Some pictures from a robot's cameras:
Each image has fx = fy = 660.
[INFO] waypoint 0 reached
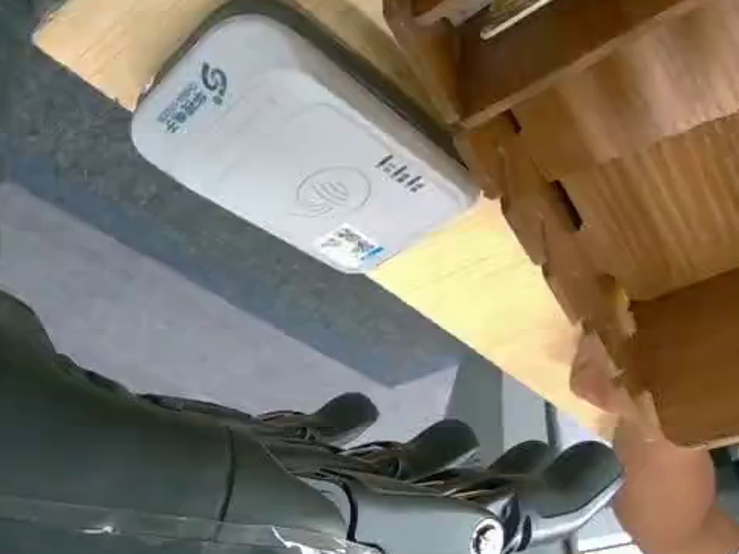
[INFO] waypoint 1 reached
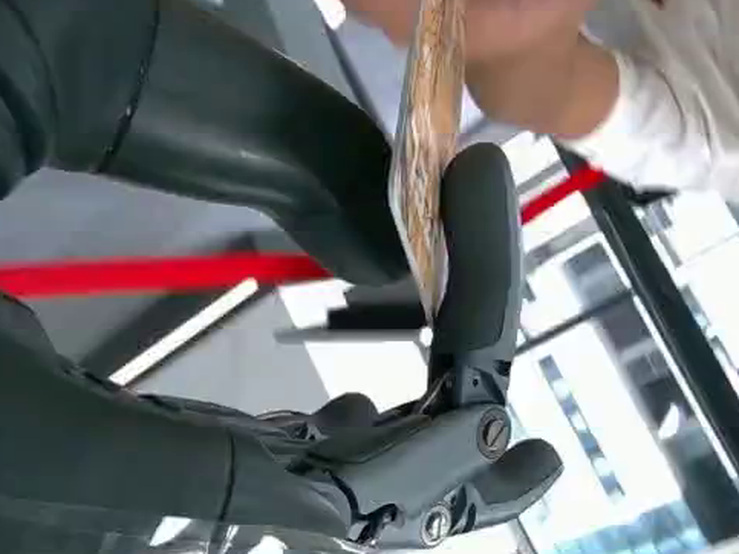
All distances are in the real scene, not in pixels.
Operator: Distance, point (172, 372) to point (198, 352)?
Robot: Looks like 21.3 cm.
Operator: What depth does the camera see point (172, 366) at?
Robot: It's roughly 376.5 cm from the lens.
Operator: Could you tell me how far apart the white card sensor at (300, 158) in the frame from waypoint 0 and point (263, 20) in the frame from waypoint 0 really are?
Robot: It comes to 5.6 cm.
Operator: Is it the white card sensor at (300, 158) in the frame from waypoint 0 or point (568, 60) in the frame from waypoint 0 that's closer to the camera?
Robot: The nearer one is point (568, 60) in the frame from waypoint 0.
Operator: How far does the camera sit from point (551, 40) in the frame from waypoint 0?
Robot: Around 17.2 cm.
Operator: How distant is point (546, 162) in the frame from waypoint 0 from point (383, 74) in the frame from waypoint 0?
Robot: They're about 8.3 cm apart.
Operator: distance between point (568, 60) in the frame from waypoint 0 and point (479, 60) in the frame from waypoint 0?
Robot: About 3.1 cm apart.
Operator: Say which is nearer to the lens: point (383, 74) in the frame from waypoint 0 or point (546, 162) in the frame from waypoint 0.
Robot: Point (546, 162) in the frame from waypoint 0, by the look of it.
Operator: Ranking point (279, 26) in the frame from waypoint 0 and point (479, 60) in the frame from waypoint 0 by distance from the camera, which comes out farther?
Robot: Point (279, 26) in the frame from waypoint 0 sits farther back.
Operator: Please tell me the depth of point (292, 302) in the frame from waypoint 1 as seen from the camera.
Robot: Around 350.5 cm.
